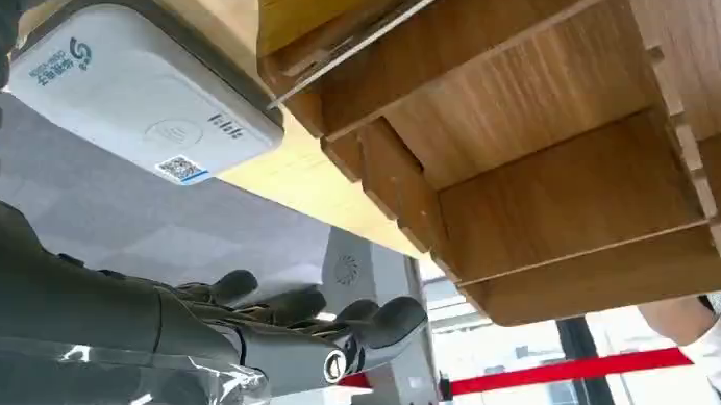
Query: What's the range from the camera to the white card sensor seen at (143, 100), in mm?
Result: Somewhere near 223 millimeters.
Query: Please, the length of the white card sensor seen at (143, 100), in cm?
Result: Approximately 12.4 centimeters.
